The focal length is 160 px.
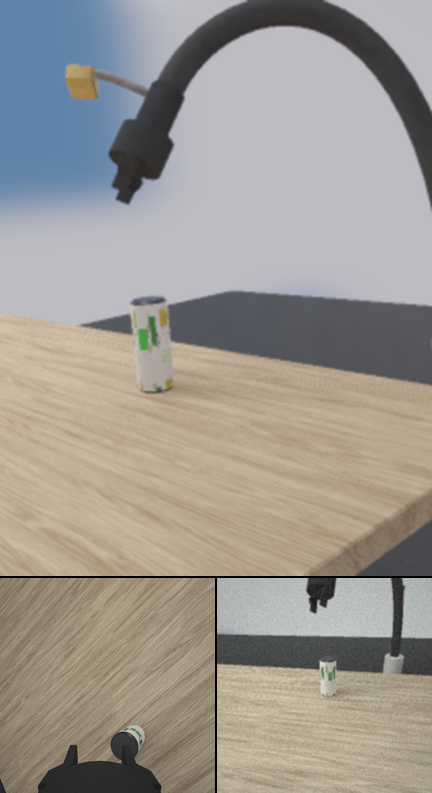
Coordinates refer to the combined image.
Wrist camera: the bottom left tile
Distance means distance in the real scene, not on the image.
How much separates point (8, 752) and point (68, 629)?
0.478m

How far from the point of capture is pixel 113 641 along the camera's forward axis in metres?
0.477

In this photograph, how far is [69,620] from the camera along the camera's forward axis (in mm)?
540

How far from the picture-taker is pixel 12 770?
532 millimetres

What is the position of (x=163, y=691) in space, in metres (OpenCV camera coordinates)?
(0.142, 0.016, 0.415)

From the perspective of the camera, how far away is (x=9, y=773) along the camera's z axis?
1.753 ft

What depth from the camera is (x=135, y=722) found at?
1.398 feet

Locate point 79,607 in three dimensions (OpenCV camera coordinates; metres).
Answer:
(-0.095, -0.262, 0.533)

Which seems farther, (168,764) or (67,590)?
(67,590)

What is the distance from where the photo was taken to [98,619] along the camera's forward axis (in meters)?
0.503

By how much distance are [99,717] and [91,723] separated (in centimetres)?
3.2

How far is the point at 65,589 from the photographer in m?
0.563

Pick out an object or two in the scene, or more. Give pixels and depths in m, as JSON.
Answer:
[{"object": "can", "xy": [127, 738], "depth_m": 0.295}]

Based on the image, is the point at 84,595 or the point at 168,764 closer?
the point at 168,764

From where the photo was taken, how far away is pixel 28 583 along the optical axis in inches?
24.80

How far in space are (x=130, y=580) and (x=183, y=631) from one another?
9.05 inches

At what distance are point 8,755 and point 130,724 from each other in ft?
1.475
